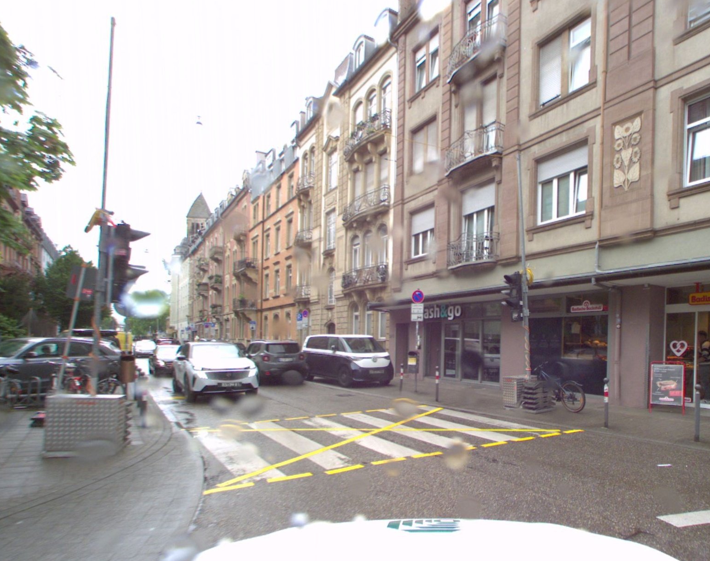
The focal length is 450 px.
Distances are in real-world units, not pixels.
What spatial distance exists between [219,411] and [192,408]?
1.15 meters

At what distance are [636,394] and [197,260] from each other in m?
61.2

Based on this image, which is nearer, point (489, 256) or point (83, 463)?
point (83, 463)

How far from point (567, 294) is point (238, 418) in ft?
29.5

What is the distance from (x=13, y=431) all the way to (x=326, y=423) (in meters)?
5.12

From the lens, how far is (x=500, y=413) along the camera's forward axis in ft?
31.1

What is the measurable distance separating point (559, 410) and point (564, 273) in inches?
169

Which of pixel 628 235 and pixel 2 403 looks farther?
pixel 628 235

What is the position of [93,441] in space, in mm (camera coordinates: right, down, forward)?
(-3451, 2141, 6275)

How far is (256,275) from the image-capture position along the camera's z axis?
41.2m

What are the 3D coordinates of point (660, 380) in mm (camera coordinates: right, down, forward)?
(6848, 2155, 9012)

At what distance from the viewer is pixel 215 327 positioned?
49879 millimetres

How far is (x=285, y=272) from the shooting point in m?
34.9

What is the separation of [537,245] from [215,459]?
35.6ft

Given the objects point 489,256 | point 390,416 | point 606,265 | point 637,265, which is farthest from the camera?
point 489,256

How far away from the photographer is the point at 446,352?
19482mm

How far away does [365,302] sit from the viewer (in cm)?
2326

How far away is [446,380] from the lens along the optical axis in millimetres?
16326

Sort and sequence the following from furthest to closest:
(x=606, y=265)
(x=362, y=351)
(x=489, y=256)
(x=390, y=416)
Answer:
(x=362, y=351) → (x=489, y=256) → (x=606, y=265) → (x=390, y=416)

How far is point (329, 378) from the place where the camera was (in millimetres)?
16828

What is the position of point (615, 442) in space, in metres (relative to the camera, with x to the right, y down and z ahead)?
(4.15, 2.51, 6.37)

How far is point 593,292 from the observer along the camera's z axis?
11150 mm

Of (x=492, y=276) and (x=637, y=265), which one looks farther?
(x=492, y=276)
